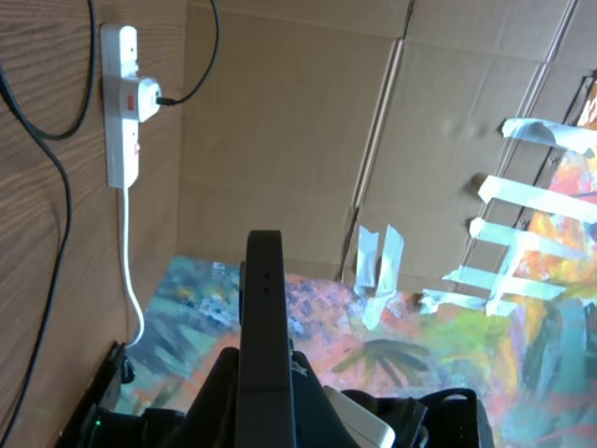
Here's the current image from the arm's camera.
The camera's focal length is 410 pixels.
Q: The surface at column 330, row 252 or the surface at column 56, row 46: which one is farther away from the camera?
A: surface at column 330, row 252
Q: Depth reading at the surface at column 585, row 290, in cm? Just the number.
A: 113.4
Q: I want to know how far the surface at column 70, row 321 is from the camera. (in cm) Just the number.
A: 48.5
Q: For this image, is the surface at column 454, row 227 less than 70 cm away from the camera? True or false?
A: False
